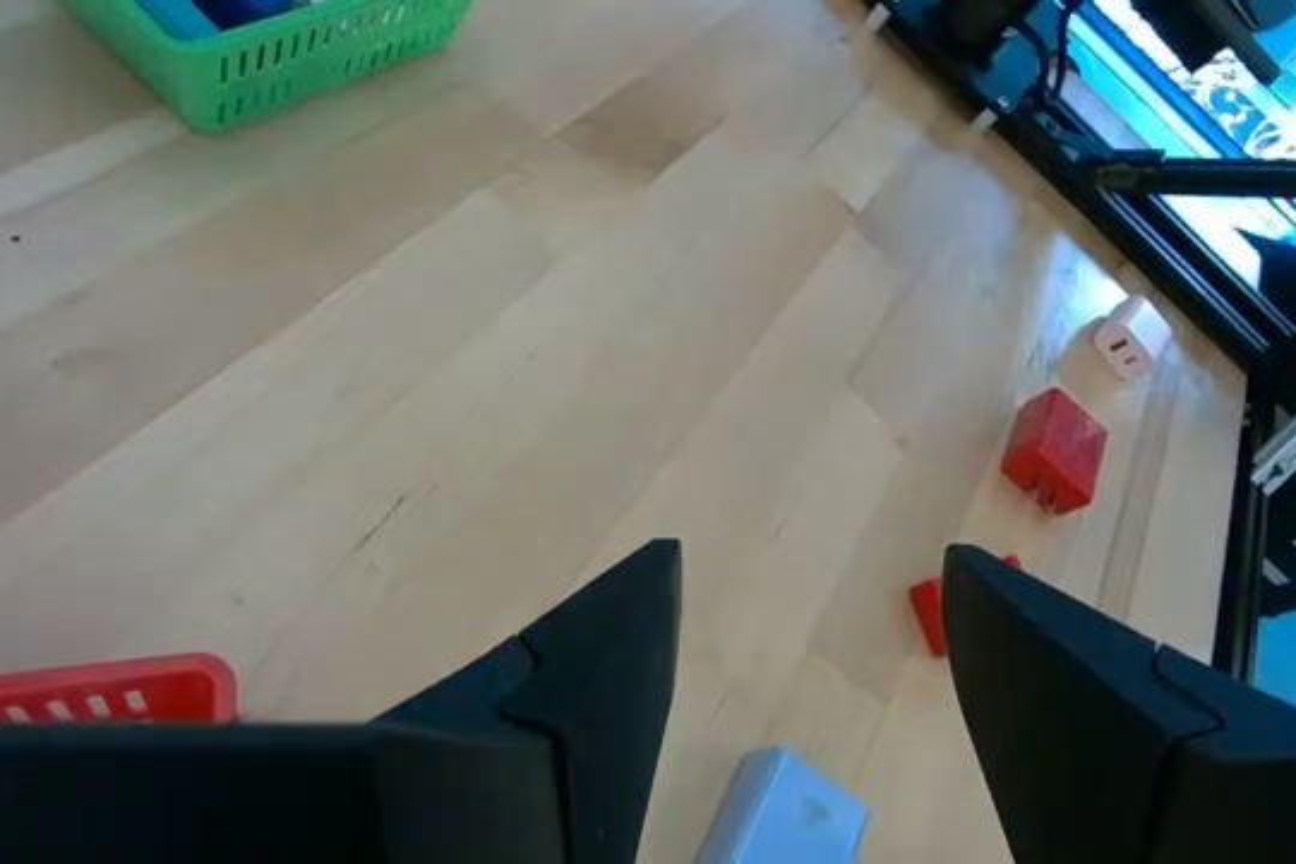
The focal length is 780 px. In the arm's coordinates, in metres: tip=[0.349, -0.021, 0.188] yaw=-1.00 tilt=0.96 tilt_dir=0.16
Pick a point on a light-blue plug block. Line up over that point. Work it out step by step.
Light-blue plug block: at (790, 817)
Going straight down, the gripper lands at: (480, 741)
Error right in the picture ≈ 0.102 m
Error up in the picture ≈ -0.022 m
Picture right, in the arm's axes = (cos(yaw), sin(yaw)) = (cos(-1.00), sin(-1.00)) = (0.540, -0.841)
Picture up, in the arm's axes = (-sin(yaw), cos(yaw)) = (0.841, 0.540)
Move = error right × picture right + error up × picture up = 0.102 × (0.540, -0.841) + (-0.022) × (0.841, 0.540) = (0.037, -0.098) m
New position = tip + move = (0.349, -0.021) + (0.037, -0.098) = (0.386, -0.119) m
Distance to move = √(0.037² + (-0.098)²) = 0.105 m
Already lined up (within 0.02 m)? 0.105 ≥ 0.02, so no
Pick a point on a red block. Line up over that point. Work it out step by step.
Red block: at (1052, 459)
Going straight down, the gripper lands at: (480, 741)
Error right in the picture ≈ 0.266 m
Error up in the picture ≈ 0.152 m
Picture right, in the arm's axes = (cos(yaw), sin(yaw)) = (cos(-1.00), sin(-1.00)) = (0.540, -0.841)
Picture up, in the arm's axes = (-sin(yaw), cos(yaw)) = (0.841, 0.540)
Move = error right × picture right + error up × picture up = 0.266 × (0.540, -0.841) + 0.152 × (0.841, 0.540) = (0.271, -0.142) m
New position = tip + move = (0.349, -0.021) + (0.271, -0.142) = (0.620, -0.163) m
Distance to move = √(0.271² + (-0.142)²) = 0.306 m
Already lined up (within 0.02 m)? 0.306 ≥ 0.02, so no
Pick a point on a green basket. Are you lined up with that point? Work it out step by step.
Green basket: at (231, 75)
Going straight down, the gripper lands at: (480, 741)
Error right in the picture ≈ -0.129 m
Error up in the picture ≈ 0.209 m
Picture right, in the arm's axes = (cos(yaw), sin(yaw)) = (cos(-1.00), sin(-1.00)) = (0.540, -0.841)
Picture up, in the arm's axes = (-sin(yaw), cos(yaw)) = (0.841, 0.540)
Move = error right × picture right + error up × picture up = -0.129 × (0.540, -0.841) + 0.209 × (0.841, 0.540) = (0.106, 0.221) m
New position = tip + move = (0.349, -0.021) + (0.106, 0.221) = (0.455, 0.200) m
Distance to move = √(0.106² + 0.221²) = 0.245 m
Lined up (within 0.02 m)? 0.245 ≥ 0.02, so no
